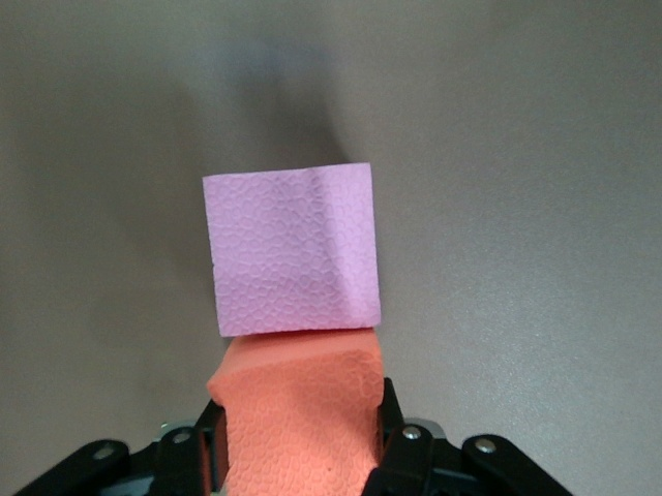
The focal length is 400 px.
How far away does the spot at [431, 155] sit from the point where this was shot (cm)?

The depth is 19.8 cm.

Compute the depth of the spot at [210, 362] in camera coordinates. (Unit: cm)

I'd say 21.8 cm.

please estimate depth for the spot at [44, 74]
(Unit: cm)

Maybe 21.4 cm.

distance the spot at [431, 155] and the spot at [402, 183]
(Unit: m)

They're about 0.020 m apart.

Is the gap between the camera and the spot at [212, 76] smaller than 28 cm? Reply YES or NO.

YES

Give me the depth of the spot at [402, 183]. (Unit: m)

About 0.201 m from the camera.

